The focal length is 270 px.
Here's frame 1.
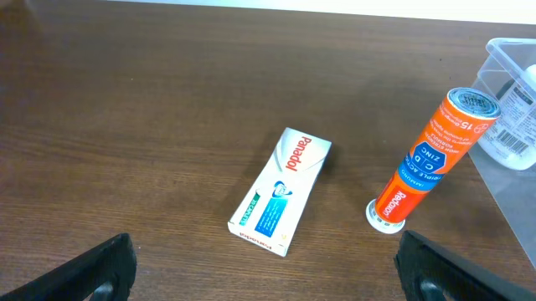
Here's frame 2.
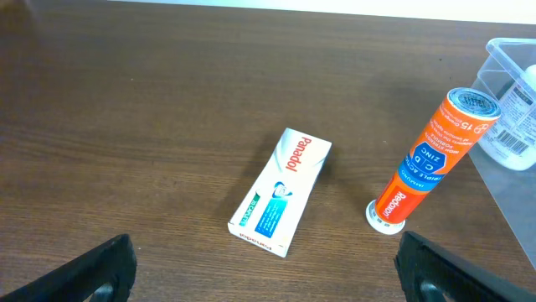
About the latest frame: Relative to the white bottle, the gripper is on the left.
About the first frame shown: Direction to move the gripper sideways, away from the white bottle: left.
